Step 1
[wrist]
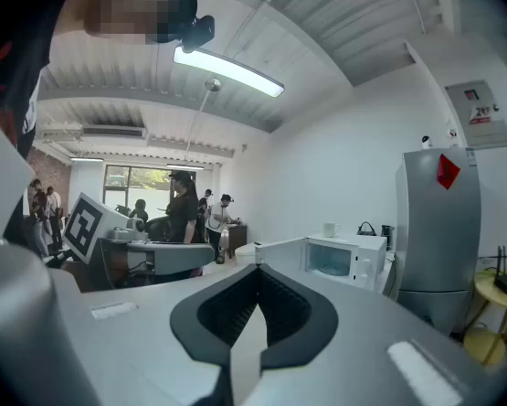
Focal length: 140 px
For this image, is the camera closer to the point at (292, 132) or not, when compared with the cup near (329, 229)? nope
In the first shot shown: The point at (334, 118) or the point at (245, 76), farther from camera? point at (334, 118)
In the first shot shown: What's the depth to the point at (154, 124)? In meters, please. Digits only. 2.30
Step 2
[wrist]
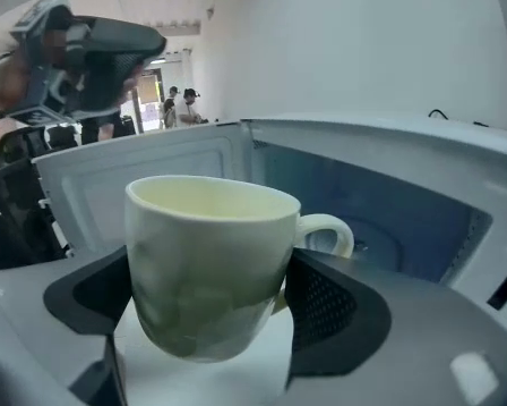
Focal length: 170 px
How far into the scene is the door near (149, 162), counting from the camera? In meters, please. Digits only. 0.23
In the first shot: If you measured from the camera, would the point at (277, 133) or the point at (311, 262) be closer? point at (311, 262)
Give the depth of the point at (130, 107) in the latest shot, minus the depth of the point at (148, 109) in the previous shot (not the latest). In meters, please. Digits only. 1.40
